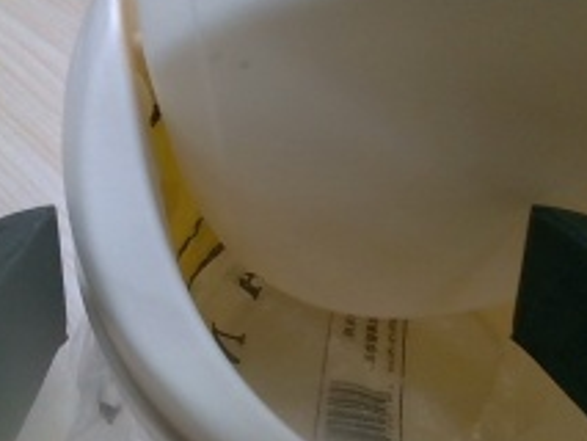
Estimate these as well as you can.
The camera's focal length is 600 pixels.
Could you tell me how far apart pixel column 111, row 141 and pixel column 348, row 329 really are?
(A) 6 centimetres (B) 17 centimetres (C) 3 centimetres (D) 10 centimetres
(B)
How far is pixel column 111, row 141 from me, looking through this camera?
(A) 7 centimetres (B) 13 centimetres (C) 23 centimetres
(A)
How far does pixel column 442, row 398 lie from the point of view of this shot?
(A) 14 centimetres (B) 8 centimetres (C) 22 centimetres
(C)
